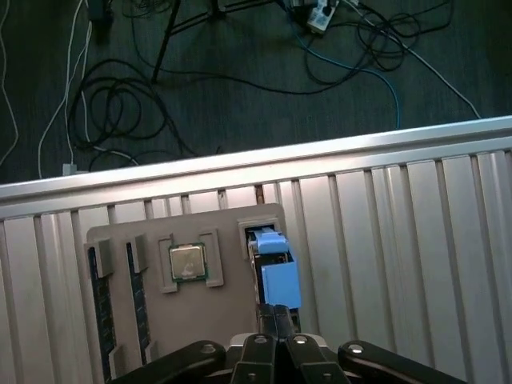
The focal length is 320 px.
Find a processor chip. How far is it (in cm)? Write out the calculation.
Position in the image: (187, 256)
Edges: (186, 245), (189, 280)
Size in the image = √((189 − 186)² + (280 − 245)²) = 35 px
Physical size ≈ 3.6 cm
Depth = focal length × physical size / size in the image = 320 × 3.6 / 35 = 32.9 cm
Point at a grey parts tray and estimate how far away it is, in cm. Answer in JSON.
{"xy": [162, 314], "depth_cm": 33.0}
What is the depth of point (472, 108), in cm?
120.3
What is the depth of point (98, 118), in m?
1.192
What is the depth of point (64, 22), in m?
1.203
